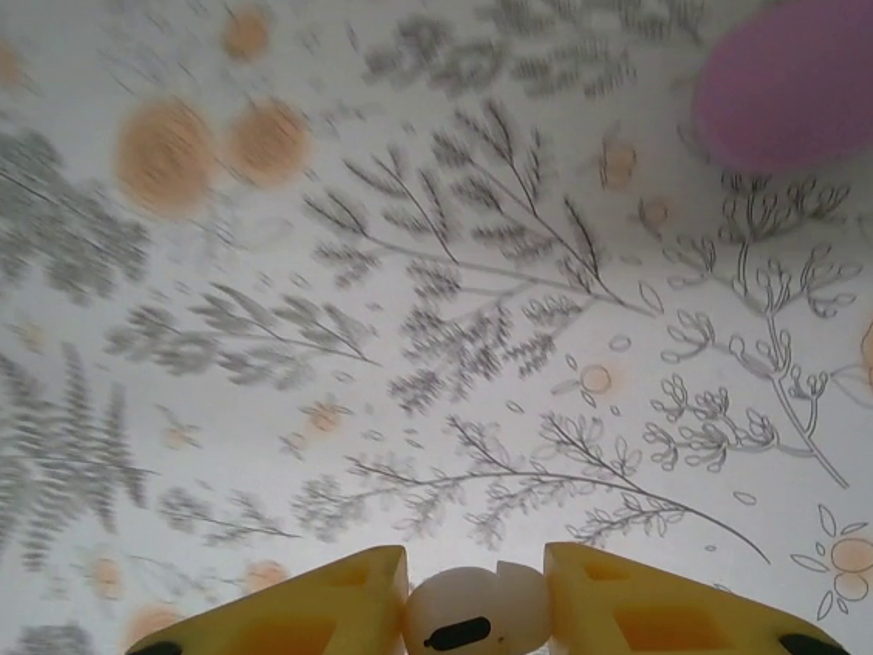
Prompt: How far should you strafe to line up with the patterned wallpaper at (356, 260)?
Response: Left: 39 mm

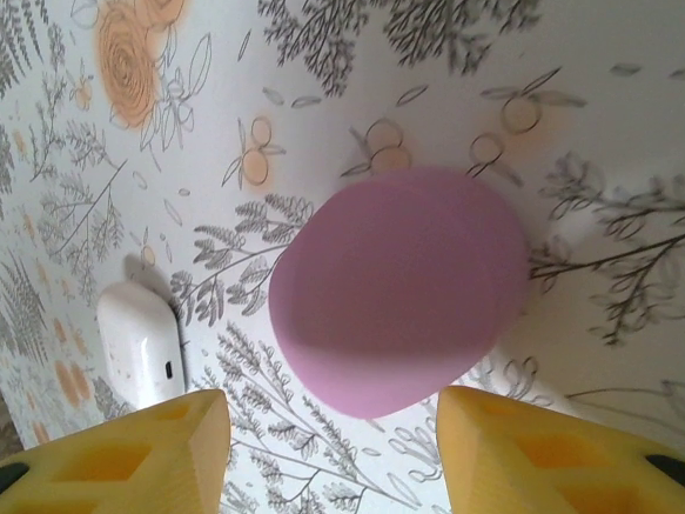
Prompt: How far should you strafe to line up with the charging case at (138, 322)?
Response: Left: 77 mm

